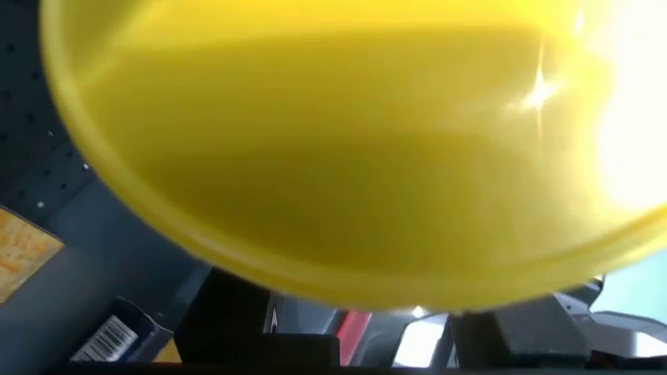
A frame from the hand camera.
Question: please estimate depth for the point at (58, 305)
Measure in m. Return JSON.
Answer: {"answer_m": 0.292}

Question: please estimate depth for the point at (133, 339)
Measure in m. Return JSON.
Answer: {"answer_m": 0.202}

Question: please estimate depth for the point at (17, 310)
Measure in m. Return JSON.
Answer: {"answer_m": 0.283}

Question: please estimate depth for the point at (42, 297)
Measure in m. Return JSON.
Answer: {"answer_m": 0.291}

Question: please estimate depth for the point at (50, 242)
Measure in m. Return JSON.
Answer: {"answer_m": 0.296}

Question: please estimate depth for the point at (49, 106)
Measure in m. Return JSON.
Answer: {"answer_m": 0.291}

